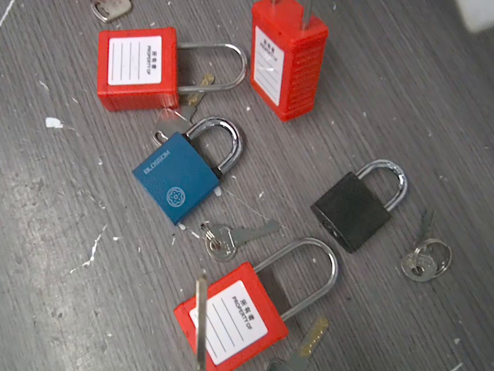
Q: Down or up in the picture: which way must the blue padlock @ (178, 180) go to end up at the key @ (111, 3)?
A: up
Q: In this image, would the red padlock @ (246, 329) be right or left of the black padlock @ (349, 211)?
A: left
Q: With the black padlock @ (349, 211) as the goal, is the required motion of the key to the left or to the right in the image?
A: right
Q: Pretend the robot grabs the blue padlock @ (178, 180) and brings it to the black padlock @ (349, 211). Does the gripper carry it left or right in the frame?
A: right
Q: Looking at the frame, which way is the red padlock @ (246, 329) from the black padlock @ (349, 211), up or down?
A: down
